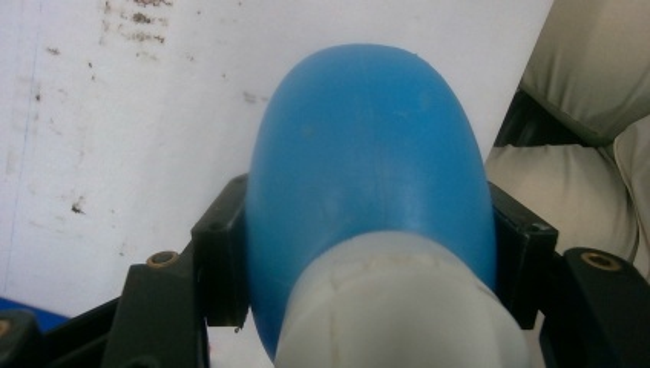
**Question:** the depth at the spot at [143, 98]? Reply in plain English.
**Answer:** The spot at [143, 98] lies at roughly 21.4 centimeters from the camera.

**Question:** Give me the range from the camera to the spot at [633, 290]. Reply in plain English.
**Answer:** The spot at [633, 290] appears at a camera distance of 6.2 centimeters.

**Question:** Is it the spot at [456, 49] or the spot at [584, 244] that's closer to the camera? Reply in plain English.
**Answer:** Between the spot at [456, 49] and the spot at [584, 244], the lens is nearest to the spot at [456, 49].

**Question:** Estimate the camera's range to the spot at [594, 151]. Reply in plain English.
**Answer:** Along the camera's viewing axis, the spot at [594, 151] is 38.7 centimeters out.

